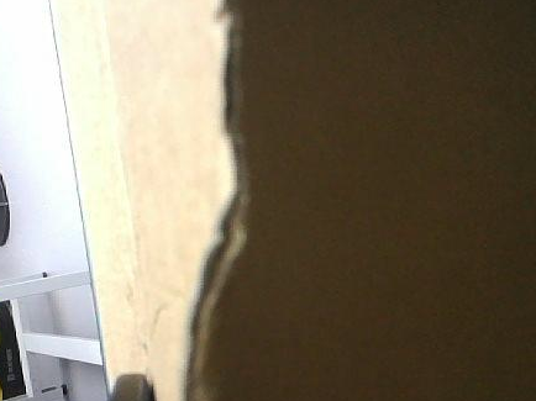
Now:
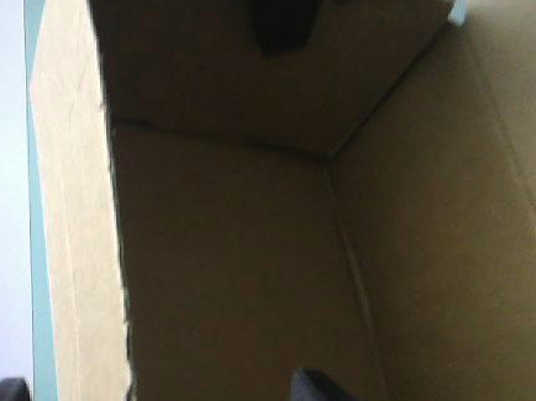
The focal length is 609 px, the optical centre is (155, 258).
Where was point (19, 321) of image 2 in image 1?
[68, 164]
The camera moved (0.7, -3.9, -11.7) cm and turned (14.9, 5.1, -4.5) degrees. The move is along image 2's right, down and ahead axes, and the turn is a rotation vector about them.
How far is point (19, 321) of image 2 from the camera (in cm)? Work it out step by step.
In image 1: (68, 164)
Lens distortion: small
Without the rotation = (68, 164) rotated by (-14.9, -5.1, 4.5) degrees = (14, 314)
Parallax in y = 314 - 321 = -7 px, too small to triangulate
Depth by eye ≈ 248.8 cm
